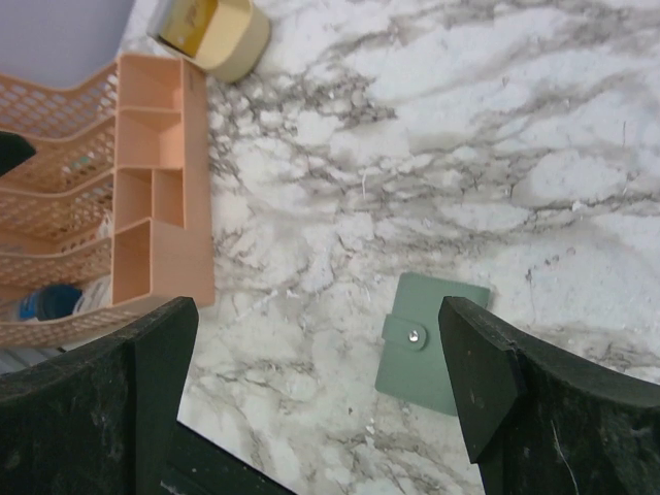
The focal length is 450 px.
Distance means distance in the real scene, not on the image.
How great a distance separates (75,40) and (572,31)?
2.411 feet

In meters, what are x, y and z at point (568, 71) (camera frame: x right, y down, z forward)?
(0.202, -0.149, 0.372)

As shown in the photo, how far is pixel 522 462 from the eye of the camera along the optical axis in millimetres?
86

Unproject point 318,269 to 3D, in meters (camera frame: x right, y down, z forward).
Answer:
(-0.012, 0.023, 0.456)

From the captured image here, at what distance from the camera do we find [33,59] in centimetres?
69.7

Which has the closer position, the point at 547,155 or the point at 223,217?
the point at 547,155

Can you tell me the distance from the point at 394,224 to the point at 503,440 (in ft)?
1.100

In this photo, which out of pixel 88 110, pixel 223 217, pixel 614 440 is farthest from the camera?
pixel 88 110

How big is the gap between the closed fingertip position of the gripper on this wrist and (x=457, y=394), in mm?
51

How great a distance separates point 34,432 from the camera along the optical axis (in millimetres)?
68

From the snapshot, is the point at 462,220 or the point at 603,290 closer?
the point at 603,290

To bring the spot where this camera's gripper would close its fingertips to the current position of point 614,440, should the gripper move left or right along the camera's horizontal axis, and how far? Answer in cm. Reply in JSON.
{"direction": "right", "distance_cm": 4.1}

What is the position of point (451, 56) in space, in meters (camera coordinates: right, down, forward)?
(0.118, -0.186, 0.432)

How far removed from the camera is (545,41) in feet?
1.273

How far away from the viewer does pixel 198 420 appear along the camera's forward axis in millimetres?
493

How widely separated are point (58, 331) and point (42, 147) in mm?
254

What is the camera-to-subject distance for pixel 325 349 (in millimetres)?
432

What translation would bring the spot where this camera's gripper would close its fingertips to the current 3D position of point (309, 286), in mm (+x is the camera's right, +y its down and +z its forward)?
(-17, 20, 307)

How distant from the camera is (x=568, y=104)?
36.6 cm

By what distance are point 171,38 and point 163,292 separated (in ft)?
1.181

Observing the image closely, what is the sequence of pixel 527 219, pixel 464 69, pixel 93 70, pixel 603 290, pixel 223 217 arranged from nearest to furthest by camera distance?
pixel 603 290 → pixel 527 219 → pixel 464 69 → pixel 223 217 → pixel 93 70

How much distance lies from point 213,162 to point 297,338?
0.259 m

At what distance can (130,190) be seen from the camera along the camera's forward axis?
1.698 feet

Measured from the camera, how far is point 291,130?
515 mm

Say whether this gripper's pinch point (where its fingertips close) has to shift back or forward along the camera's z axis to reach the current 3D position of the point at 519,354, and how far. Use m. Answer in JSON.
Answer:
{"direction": "back", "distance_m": 0.058}

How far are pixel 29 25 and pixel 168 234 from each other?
0.474 metres

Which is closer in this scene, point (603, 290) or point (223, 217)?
point (603, 290)
